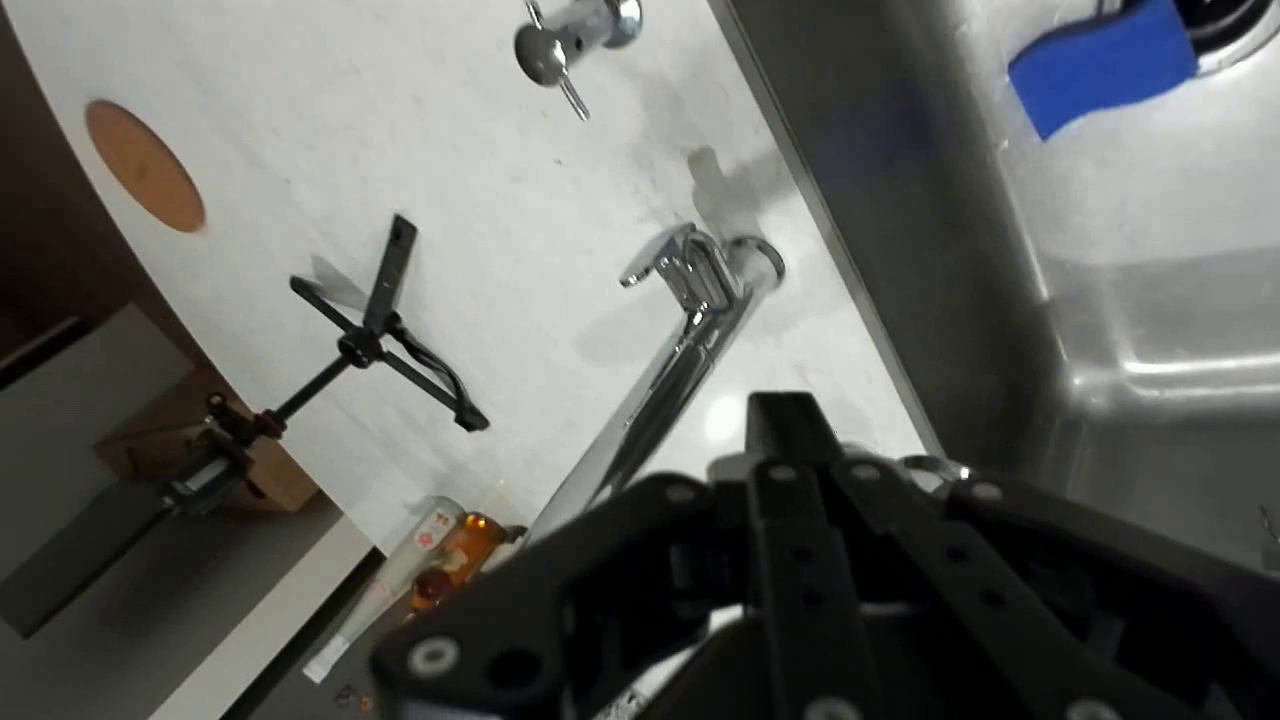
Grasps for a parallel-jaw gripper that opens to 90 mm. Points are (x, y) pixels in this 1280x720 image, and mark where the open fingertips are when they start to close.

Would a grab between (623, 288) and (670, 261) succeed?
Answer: No

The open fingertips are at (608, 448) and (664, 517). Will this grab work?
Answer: No

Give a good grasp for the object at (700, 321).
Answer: [[538, 468], [622, 495]]

